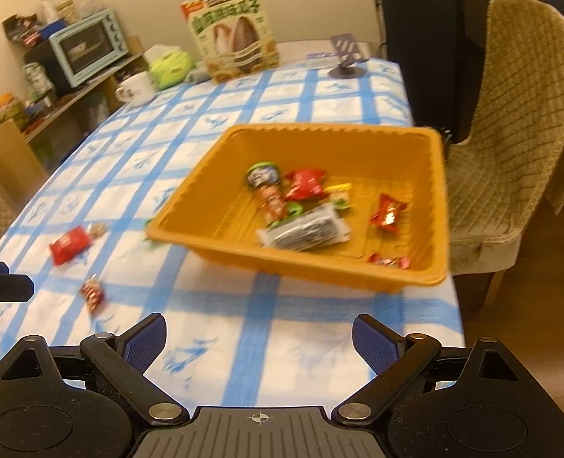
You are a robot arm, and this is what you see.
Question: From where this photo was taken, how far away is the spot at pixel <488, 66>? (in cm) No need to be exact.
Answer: about 71 cm

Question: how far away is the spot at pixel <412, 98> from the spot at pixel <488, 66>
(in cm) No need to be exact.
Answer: about 38 cm

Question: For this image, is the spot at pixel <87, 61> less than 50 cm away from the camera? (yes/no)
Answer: no

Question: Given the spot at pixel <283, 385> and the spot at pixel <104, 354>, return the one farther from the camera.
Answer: the spot at pixel <283, 385>

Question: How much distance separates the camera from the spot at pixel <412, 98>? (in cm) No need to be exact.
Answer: about 108 cm

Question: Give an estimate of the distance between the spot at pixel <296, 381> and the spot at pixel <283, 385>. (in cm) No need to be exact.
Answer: about 1 cm

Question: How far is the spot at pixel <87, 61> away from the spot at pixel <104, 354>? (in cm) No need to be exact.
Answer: about 167 cm

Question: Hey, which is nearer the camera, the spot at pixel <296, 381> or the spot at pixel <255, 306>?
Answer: the spot at pixel <296, 381>

